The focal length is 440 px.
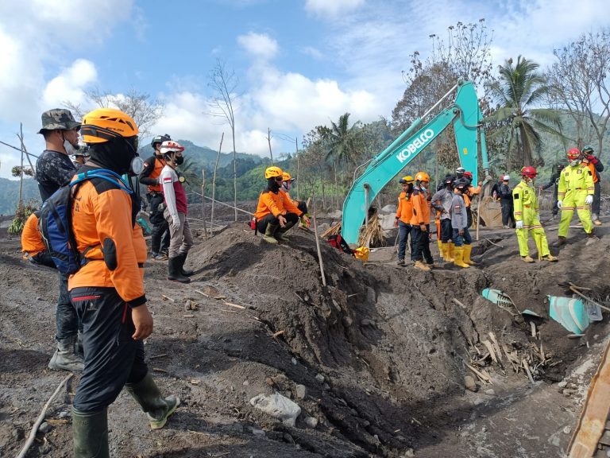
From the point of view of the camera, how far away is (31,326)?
13.8ft

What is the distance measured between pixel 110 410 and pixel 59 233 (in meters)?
1.42

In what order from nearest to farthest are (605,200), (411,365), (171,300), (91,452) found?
(91,452)
(171,300)
(411,365)
(605,200)

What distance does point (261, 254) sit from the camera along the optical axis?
22.3 feet

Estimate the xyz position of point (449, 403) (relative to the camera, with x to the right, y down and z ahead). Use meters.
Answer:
(1.92, 2.31, 5.80)

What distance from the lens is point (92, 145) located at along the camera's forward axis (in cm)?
247

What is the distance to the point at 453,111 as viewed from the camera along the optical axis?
35.3 ft

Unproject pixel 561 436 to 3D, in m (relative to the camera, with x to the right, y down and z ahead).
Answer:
(2.91, 2.35, 4.97)

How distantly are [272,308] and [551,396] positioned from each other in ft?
12.9

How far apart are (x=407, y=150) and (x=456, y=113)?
1549 mm

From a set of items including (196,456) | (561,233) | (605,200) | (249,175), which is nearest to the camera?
(196,456)

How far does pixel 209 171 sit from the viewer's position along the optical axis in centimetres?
7562

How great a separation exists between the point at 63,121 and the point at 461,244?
7951 mm

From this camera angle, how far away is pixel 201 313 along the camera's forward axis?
16.5ft

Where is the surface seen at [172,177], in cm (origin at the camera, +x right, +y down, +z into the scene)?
(-178, -69, 589)

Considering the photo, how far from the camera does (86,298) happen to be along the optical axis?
230 centimetres

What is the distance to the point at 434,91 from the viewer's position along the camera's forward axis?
2517 centimetres

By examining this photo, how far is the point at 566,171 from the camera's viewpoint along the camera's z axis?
9188 millimetres

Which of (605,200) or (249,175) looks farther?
(249,175)

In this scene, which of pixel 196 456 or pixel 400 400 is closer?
pixel 196 456

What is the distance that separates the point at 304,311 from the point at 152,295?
6.30 ft

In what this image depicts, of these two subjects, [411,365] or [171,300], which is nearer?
[171,300]

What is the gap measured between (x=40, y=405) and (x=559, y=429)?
533 centimetres
